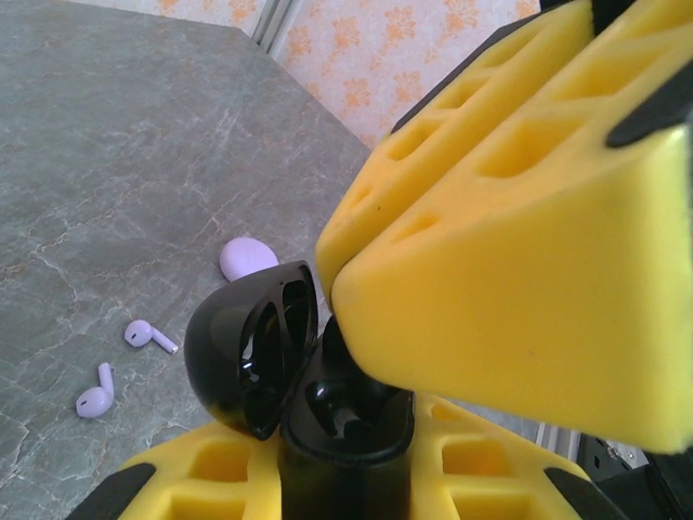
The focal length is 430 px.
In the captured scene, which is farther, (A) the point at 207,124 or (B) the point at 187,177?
(A) the point at 207,124

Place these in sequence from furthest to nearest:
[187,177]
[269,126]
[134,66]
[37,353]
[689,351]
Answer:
[269,126], [134,66], [187,177], [37,353], [689,351]

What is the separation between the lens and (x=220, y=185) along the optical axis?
0.416 metres

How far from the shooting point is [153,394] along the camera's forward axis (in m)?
0.254

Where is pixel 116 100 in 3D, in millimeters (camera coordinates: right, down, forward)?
(-221, -158, 416)

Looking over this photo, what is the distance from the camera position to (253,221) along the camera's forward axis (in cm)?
40.9

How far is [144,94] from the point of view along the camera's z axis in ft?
1.470

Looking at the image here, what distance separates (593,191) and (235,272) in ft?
1.034

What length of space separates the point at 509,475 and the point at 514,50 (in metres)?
0.070

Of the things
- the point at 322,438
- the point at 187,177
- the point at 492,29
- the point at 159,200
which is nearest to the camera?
the point at 322,438

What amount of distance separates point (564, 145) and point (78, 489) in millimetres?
254

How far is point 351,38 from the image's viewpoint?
0.696 meters

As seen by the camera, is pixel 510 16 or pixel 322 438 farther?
pixel 510 16

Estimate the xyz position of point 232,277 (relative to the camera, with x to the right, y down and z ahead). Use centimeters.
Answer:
(-8.6, 1.3, 33.4)

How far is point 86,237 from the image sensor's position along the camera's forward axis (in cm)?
29.9

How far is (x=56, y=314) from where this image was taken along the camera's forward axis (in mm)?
254

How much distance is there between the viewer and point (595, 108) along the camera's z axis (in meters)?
0.044

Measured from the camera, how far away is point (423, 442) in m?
0.066

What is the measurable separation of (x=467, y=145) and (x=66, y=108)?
0.418 metres

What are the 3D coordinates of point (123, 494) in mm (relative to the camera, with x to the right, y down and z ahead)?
(-28, 30, 55)

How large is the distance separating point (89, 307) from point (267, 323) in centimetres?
24.5

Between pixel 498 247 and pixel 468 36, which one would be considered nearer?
pixel 498 247

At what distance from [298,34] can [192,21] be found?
7.36 inches
